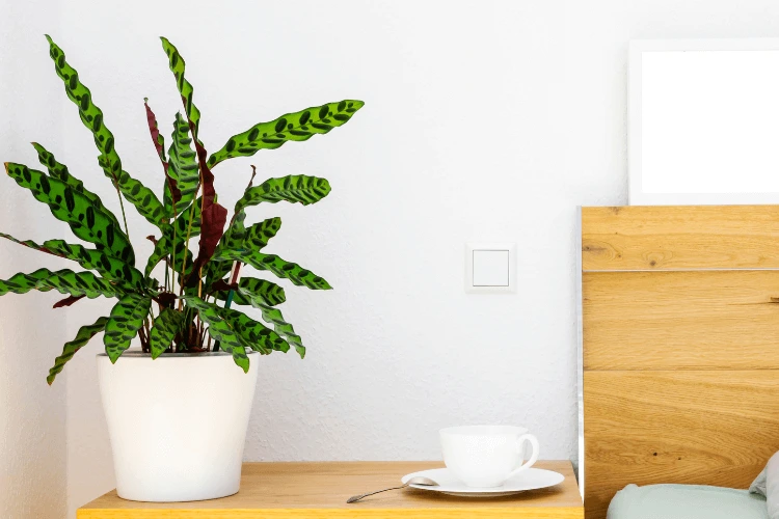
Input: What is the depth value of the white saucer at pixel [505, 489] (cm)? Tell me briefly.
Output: The white saucer at pixel [505, 489] sits 152.5 centimeters from the camera.
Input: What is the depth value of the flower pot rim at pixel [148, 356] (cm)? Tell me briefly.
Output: The flower pot rim at pixel [148, 356] sits 152.3 centimeters from the camera.
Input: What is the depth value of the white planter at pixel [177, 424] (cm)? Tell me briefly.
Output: The white planter at pixel [177, 424] sits 151.2 centimeters from the camera.
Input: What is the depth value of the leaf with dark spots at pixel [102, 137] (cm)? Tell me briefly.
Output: The leaf with dark spots at pixel [102, 137] sits 154.4 centimeters from the camera.
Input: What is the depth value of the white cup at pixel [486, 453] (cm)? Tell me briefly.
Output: The white cup at pixel [486, 453] sits 152.3 centimeters from the camera.
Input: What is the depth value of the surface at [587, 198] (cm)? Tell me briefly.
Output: The surface at [587, 198] sits 181.9 centimeters from the camera.
